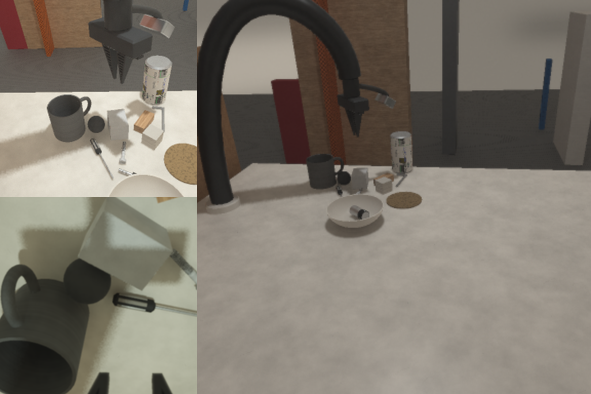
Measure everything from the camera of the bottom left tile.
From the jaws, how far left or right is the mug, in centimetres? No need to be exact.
left: 7 cm

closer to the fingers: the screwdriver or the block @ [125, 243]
the block

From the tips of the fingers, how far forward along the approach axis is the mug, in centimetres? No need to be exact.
about 9 cm

